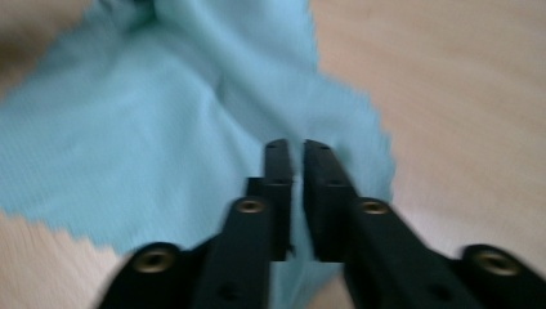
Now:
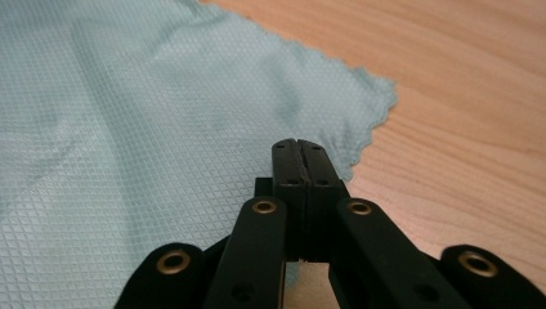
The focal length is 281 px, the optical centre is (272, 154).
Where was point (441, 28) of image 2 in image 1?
out of view
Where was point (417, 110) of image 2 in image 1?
[526, 101]
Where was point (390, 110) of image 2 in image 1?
[499, 99]
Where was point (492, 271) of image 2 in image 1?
on the gripper
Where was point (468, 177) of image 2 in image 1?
out of view
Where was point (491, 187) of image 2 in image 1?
out of view
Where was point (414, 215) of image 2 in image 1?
[523, 187]
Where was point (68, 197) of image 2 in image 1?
[233, 140]
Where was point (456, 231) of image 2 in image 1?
out of view
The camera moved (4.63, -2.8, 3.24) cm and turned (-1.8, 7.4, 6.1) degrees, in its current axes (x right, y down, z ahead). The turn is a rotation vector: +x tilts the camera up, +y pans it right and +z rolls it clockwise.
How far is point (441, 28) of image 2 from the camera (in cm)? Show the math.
Match in image 1: out of view, so can't triangulate
Estimated depth ≈ 17.9 cm
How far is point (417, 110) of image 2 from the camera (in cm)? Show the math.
Match in image 1: (526, 101)
Lens distortion: small
With the camera's turn undone = (526, 101) rotated by (1.8, -7.4, -6.1) degrees = (462, 75)
Parallax in x = 462 − 417 = 45 px
Pixels from centre = 462 − 272 = 190 px
Depth = (focal length × move right − pixels from centre × move ahead) ÷ parallax = (281 × 4.63 − 190 × 3.24) ÷ 45 = (1301.03 − 615.6) ÷ 45 = 685.43 ÷ 45 = 15.2 cm
